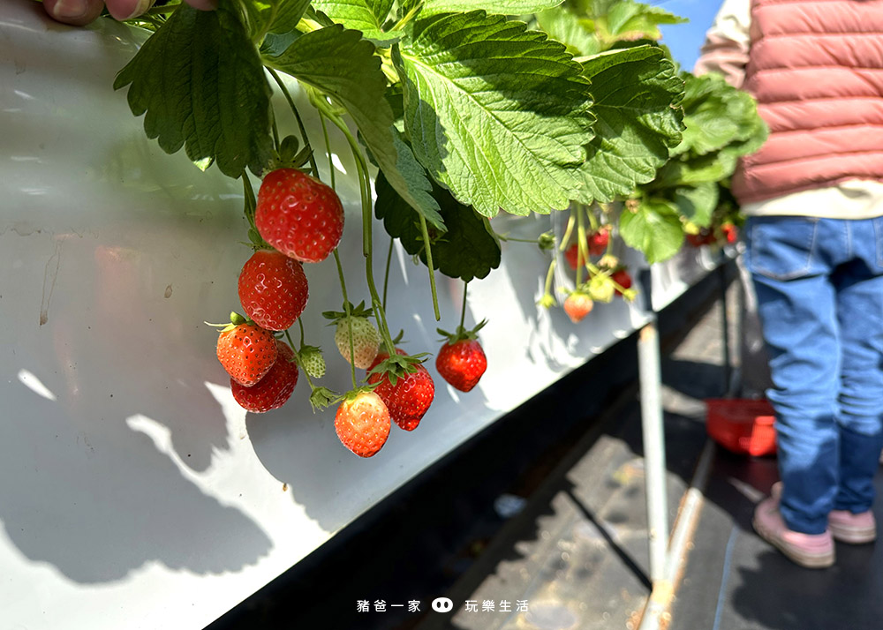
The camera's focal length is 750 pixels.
the depth at the red plastic basket?
(a) 1.93 m
(b) 1.34 m
(b)
